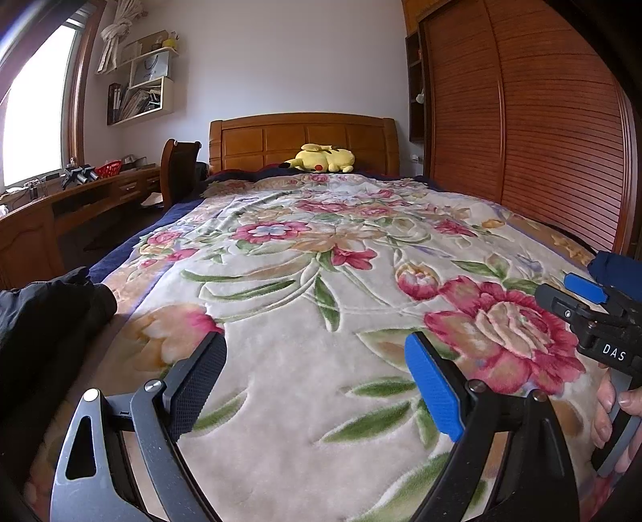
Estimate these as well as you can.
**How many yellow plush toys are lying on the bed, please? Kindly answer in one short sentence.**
There is one yellow plush toy on the bed.

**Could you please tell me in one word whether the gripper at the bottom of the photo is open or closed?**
Open

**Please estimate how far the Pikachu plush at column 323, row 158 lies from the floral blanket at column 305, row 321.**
Roughly 1366 millimetres.

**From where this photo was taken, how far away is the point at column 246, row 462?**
131 millimetres or so.

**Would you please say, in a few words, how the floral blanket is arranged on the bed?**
Spread out over the bed

